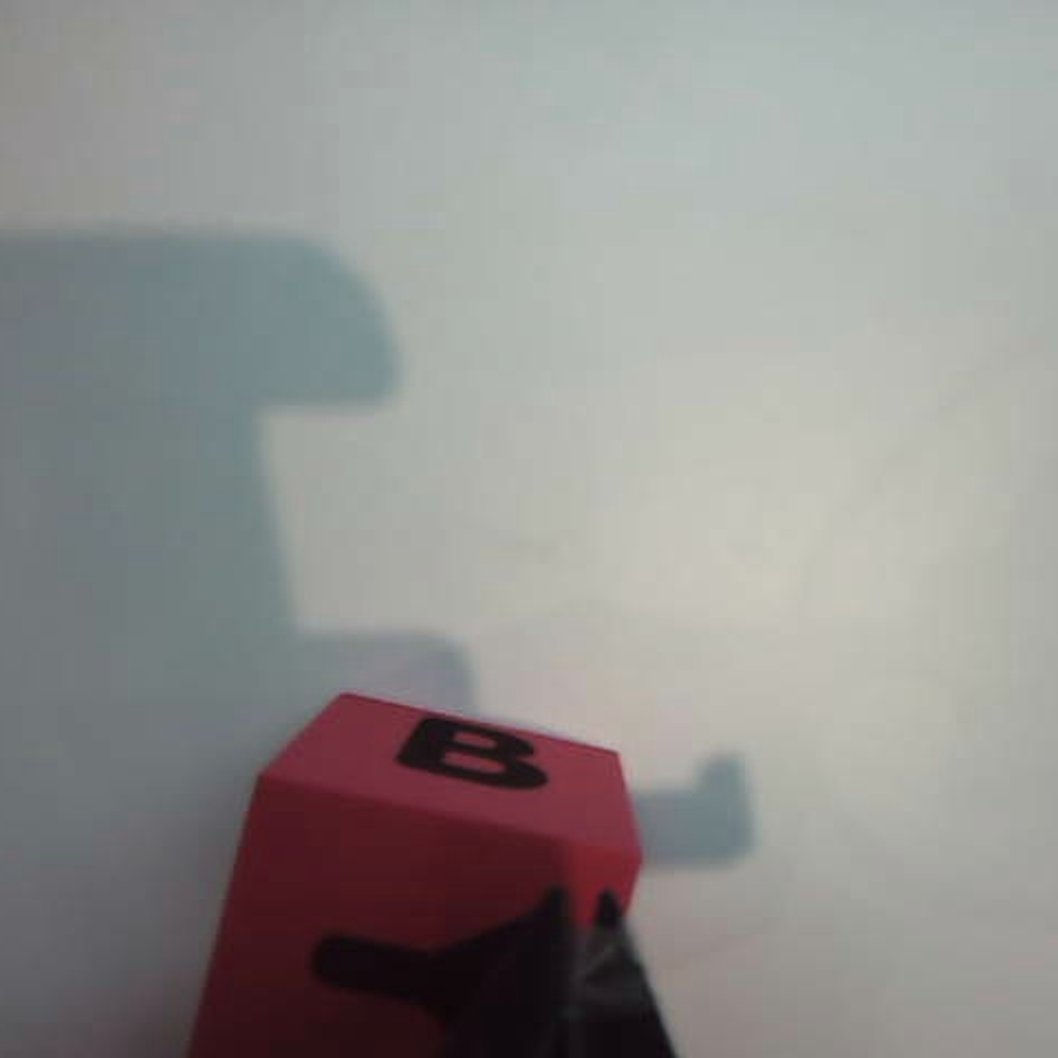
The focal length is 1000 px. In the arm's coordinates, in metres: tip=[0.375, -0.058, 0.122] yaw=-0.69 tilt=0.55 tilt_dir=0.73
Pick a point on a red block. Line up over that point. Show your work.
Red block: at (404, 825)
Spot straight below the gripper: (579, 818)
Error right in the picture ≈ -0.023 m
Error up in the picture ≈ 0.001 m
Picture right, in the arm's axes = (cos(yaw), sin(yaw)) = (cos(-0.69), sin(-0.69)) = (0.771, -0.637)
Picture up, in the arm's axes = (-sin(yaw), cos(yaw)) = (0.637, 0.771)
Move = error right × picture right + error up × picture up = -0.023 × (0.771, -0.637) + 0.001 × (0.637, 0.771) = (-0.017, 0.015) m
Target = tip + move = (0.375, -0.058) + (-0.017, 0.015) = (0.358, -0.043) m
Distance to move = √((-0.017)² + 0.015²) = 0.023 m
Already lined up (within 0.02 m)? 0.023 ≥ 0.02, so no
